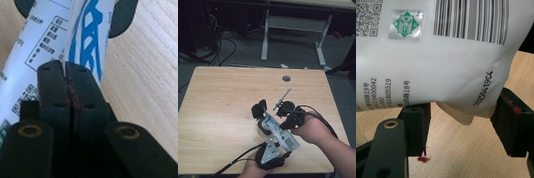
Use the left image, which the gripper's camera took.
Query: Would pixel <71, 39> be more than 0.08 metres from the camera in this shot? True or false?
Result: true
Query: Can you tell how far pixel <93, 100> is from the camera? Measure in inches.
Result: 3.3
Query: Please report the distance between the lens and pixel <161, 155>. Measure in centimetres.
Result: 6.8
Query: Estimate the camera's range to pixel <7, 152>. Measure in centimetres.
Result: 6.3
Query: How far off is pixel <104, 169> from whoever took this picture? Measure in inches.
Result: 3.0
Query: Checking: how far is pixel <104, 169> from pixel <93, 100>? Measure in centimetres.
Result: 1.9
